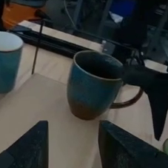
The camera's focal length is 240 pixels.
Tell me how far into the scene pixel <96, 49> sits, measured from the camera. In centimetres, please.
84.1 centimetres
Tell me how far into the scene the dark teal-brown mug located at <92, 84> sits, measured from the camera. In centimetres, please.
41.8 centimetres
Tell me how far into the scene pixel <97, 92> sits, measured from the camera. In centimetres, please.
42.8 centimetres
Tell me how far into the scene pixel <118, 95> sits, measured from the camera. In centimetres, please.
65.3 centimetres
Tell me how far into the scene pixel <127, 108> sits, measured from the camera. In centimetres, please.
61.6 centimetres
